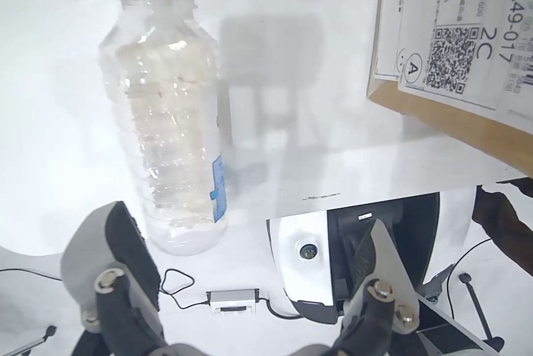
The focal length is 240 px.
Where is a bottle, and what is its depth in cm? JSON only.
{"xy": [159, 71], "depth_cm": 12.2}
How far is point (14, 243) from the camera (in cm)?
24.3
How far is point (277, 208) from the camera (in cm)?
24.0
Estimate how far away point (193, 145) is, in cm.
14.3
